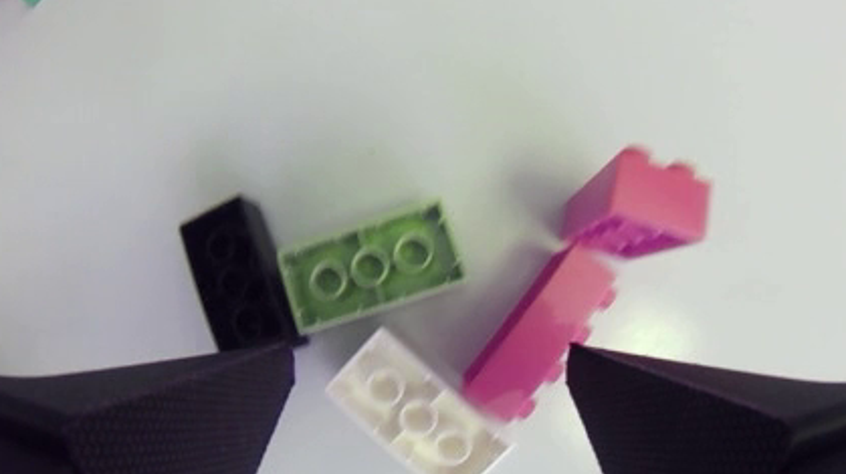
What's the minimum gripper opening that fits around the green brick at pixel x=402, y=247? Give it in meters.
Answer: 0.030 m
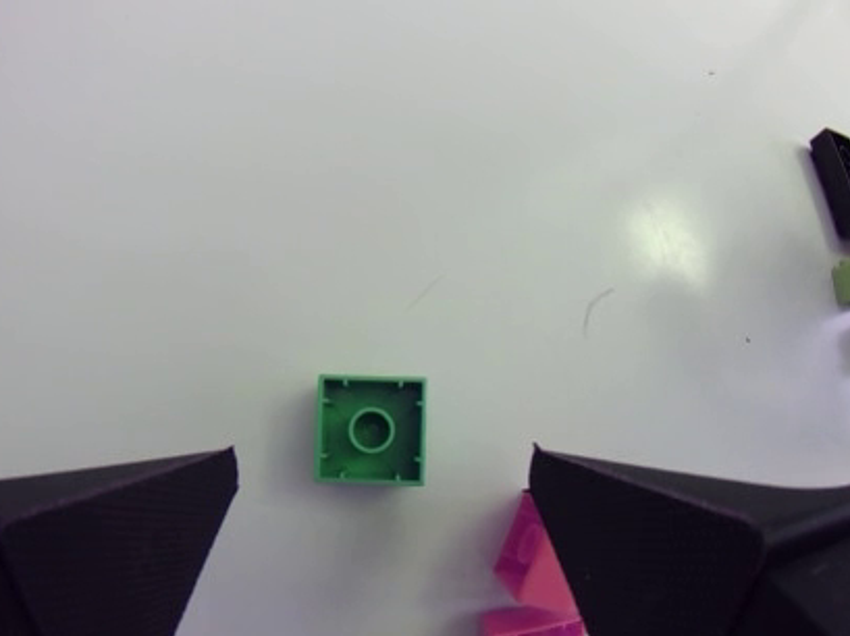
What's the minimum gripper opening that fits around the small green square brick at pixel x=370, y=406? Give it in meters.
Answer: 0.031 m
